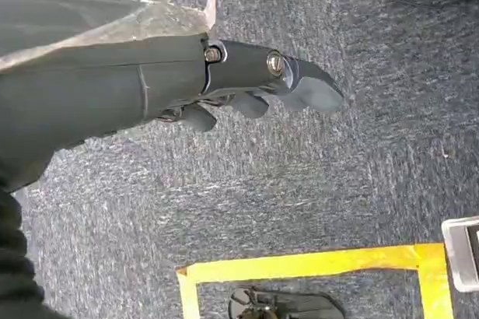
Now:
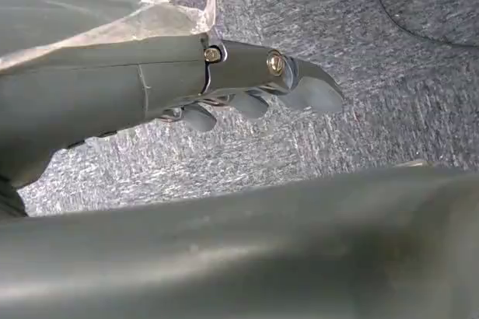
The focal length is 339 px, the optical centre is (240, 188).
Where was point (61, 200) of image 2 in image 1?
[109, 200]
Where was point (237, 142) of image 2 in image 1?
[303, 165]
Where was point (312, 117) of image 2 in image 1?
[392, 148]
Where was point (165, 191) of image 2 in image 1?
[217, 206]
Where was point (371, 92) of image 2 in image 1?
[466, 127]
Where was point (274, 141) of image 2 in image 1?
[345, 169]
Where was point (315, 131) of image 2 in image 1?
[393, 163]
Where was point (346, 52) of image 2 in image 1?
[441, 80]
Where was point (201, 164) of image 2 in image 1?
[259, 183]
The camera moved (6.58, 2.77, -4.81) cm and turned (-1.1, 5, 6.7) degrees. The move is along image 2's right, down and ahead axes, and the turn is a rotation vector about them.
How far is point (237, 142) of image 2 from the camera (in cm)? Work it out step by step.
In image 1: (303, 165)
Lens distortion: small
Corrected for the turn = (303, 165) rotated by (1.1, -5, -6.7) degrees = (270, 153)
Disparity in x = 270 - 237 = 33 px
Pixels from centre = 270 - 240 = 30 px
Depth = (focal length * move right - pixels from centre * move ahead) / disparity = (339 * 6.58 - 30 * (-4.81)) / 33 = (2230.62 - (-144.3)) / 33 = 2374.92 / 33 = 72.0 cm
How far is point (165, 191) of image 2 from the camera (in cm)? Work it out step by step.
In image 1: (217, 206)
Lens distortion: small
Corrected for the turn = (217, 206) rotated by (1.1, -5, -6.7) degrees = (189, 204)
Disparity in x = 189 - 165 = 24 px
Pixels from centre = 189 - 240 = -51 px
Depth = (focal length * move right - pixels from centre * move ahead) / disparity = (339 * 6.58 - (-51) * (-4.81)) / 24 = (2230.62 - 245.31) / 24 = 1985.31 / 24 = 82.7 cm
